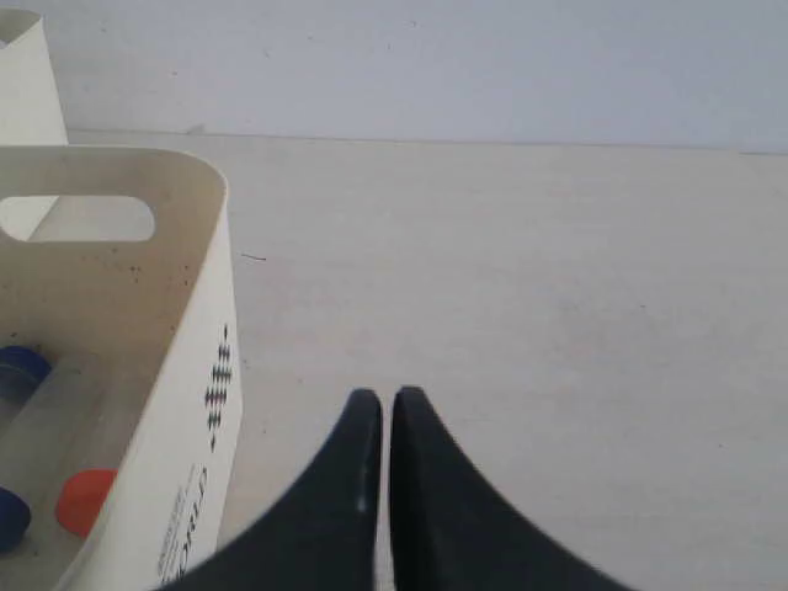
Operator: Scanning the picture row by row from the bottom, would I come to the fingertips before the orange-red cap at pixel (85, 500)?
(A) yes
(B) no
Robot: (B) no
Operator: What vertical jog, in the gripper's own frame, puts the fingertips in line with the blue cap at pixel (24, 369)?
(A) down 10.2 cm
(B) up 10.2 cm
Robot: (A) down 10.2 cm
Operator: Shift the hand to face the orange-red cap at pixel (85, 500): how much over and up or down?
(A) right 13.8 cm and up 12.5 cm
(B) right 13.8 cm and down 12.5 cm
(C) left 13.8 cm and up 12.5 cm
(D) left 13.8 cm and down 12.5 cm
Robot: (D) left 13.8 cm and down 12.5 cm
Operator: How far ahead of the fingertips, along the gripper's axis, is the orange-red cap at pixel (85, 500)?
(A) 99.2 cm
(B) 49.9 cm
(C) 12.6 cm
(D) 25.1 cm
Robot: (C) 12.6 cm
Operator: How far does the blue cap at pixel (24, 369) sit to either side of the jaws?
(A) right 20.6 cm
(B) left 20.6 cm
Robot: (B) left 20.6 cm
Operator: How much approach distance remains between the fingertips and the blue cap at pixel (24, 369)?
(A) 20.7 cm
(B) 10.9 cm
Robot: (A) 20.7 cm
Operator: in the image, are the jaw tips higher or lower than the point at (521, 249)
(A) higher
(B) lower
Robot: (B) lower
